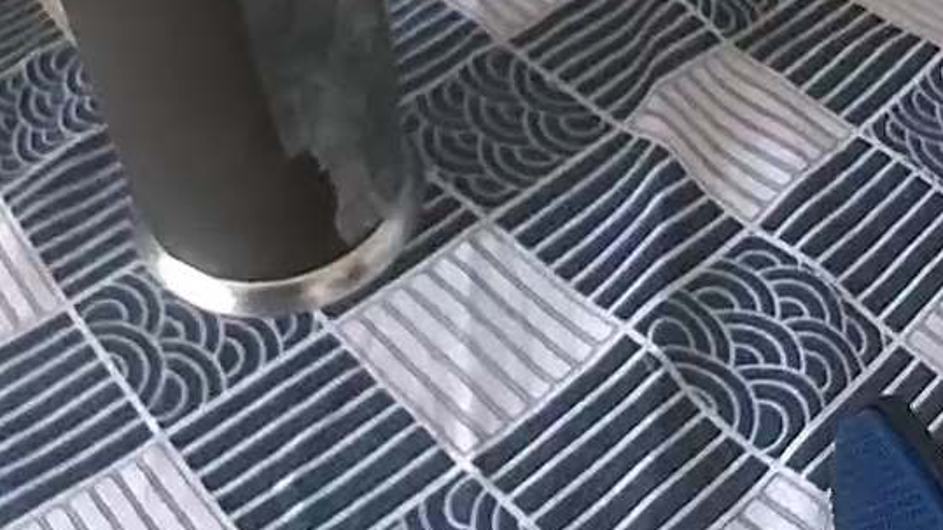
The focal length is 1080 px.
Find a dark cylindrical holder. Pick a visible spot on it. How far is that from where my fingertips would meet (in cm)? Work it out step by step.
Where the fingertips would meet: at (392, 405), depth ~ 12.9 cm
Dark cylindrical holder: at (237, 63), depth ~ 32.1 cm
Ahead = object depth - fingertip depth = 32.1 - 12.9 = 19.2 cm
Right of the fingertips ~ -4.5 cm
Down from the fingertips ~ -5.0 cm
Total distance = sqrt(ahead**2 + right**2 + down**2) = sqrt(19.2**2 + (-4.5)**2 + (-5.0)**2) = 20.3 cm
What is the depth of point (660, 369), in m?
0.362
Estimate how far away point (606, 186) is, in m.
0.425
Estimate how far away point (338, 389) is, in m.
0.374
